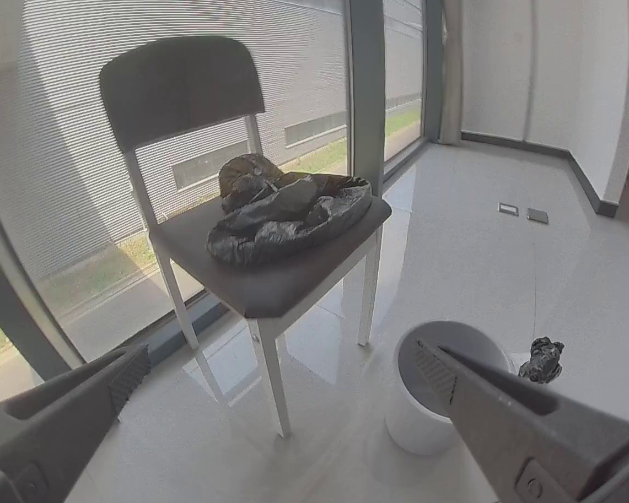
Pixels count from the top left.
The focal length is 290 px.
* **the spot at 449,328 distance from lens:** 0.57 m
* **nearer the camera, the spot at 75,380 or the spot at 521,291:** the spot at 75,380
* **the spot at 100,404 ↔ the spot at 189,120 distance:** 0.59 m
